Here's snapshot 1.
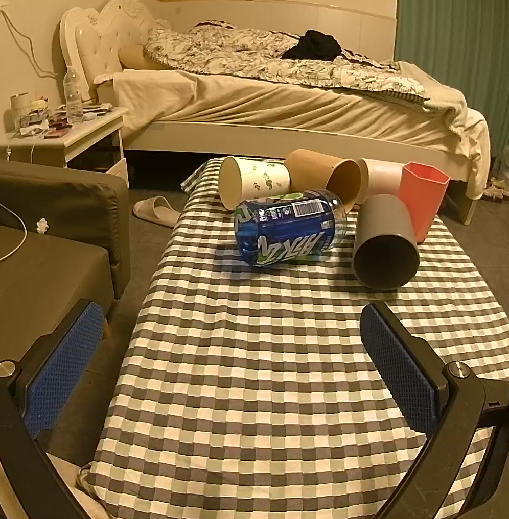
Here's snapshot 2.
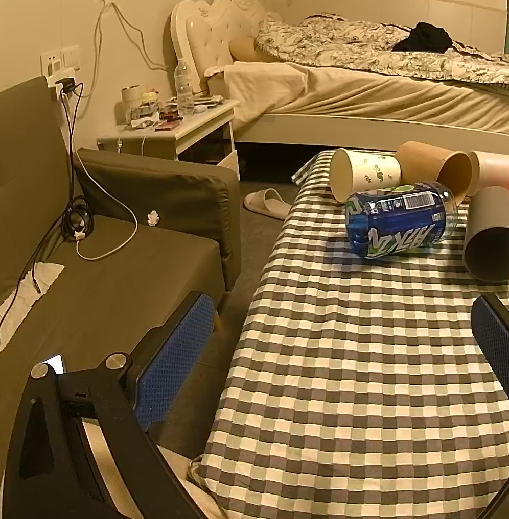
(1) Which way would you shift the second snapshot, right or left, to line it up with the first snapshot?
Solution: Left
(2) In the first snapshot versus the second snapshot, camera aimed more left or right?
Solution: Right
